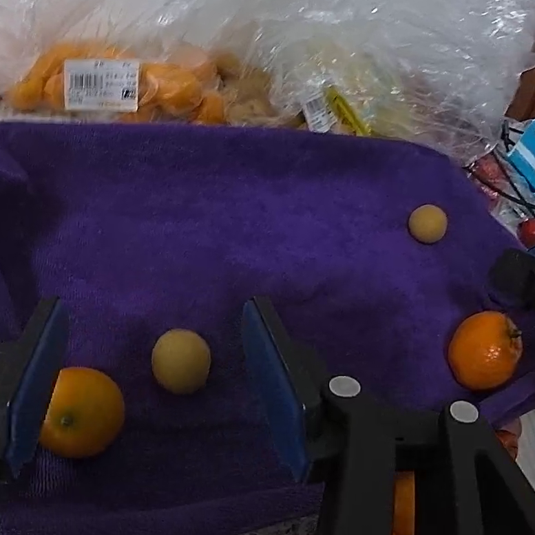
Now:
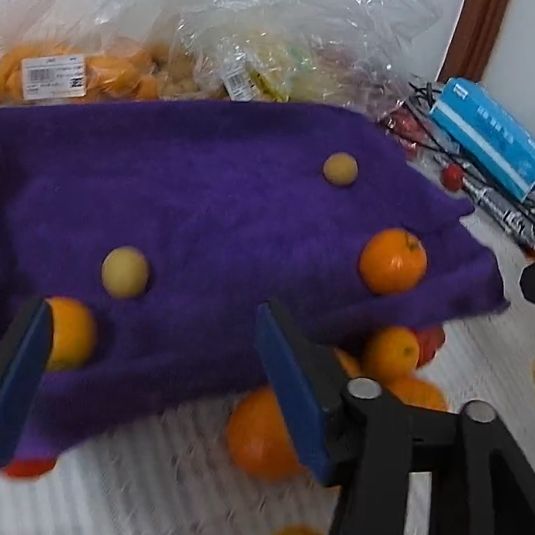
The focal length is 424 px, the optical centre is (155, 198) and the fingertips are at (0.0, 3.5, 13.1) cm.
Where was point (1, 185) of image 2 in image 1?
[27, 223]
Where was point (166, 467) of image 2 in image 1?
out of view
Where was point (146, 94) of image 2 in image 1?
[209, 114]
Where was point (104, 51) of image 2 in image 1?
[164, 58]
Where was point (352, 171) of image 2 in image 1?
[441, 228]
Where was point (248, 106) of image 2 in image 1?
[329, 139]
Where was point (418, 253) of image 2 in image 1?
[516, 343]
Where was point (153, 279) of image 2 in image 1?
[214, 368]
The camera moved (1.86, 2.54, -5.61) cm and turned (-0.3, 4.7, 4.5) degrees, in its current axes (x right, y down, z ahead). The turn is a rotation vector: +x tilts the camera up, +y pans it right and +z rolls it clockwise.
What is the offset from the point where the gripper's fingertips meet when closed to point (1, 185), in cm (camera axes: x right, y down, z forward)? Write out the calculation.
In image 1: (27, 223)
Lens distortion: small
Without the rotation = (27, 223) rotated by (0.3, -4.7, -4.5) degrees = (-10, 233)
Parallax in y = 233 − 185 = 48 px
Pixels from centre = 233 − 198 = 35 px
Depth = (focal length × move down − pixels from centre × move ahead) ÷ parallax = (424 × 2.54 − 35 × (-5.61)) ÷ 48 = (1076.96 − (-196.35)) ÷ 48 = 1273.31 ÷ 48 = 26.5 cm
Right of the camera ≈ -10.1 cm
Down from the camera ≈ -0.9 cm
From the fingertips = (right, down, depth) − fingertips = (-10.1, -0.9, 26.5) − (0.0, 3.5, 13.1) = (-10.1, -4.4, 13.4) cm
Would the fingertips close on that exact spot? no
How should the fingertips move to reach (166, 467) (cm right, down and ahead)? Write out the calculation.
In image 1: out of view, so can't triangulate
Depth by eye ≈ 15.5 cm
Right of the camera ≈ 0.5 cm
Down from the camera ≈ 11.5 cm
From the fingertips = (right, down, depth) − fingertips = (0.5, 11.5, 15.5) − (0.0, 3.5, 13.1) = (0.5, 8.0, 2.4) cm
Would the fingertips close on that exact spot? no
